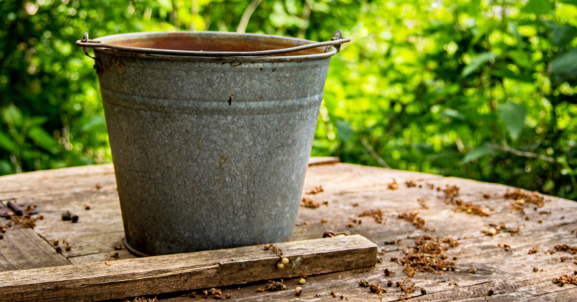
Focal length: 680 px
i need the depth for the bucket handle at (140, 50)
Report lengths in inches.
About 28.3 inches.
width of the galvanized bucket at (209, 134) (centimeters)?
About 29.8 centimeters.
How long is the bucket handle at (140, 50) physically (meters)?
About 0.309 meters.
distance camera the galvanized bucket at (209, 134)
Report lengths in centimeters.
About 76.1 centimeters.
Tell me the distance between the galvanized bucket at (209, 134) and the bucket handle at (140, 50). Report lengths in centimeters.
About 11.8 centimeters.
